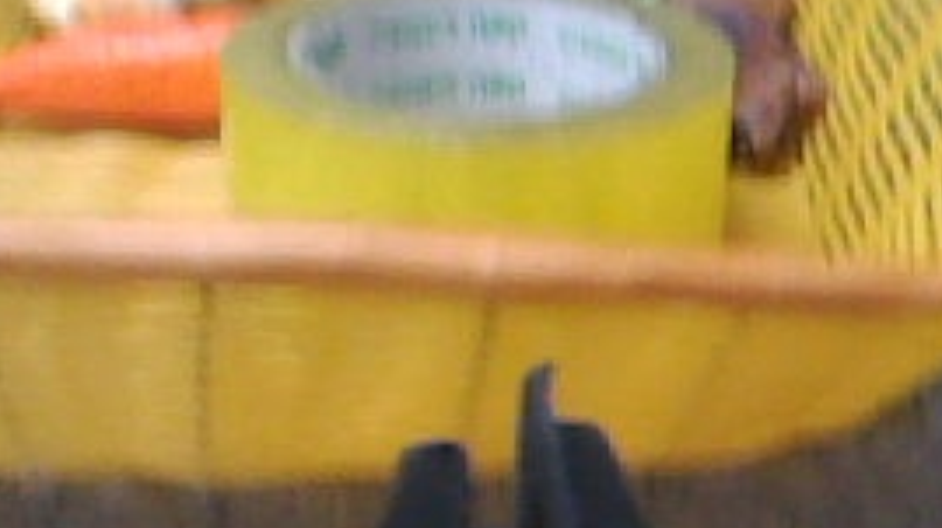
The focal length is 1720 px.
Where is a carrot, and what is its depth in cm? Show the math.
Pixel: (148, 68)
Edges: (101, 22), (101, 124)
Size in pixels = 124 - 22 = 102 px
Real size ≈ 2.6 cm
Depth = focal length × real size / size in pixels = 1720 × 2.6 / 102 = 43.8 cm
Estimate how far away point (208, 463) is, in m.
0.314
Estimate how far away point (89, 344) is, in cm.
28.8
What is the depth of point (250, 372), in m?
0.293
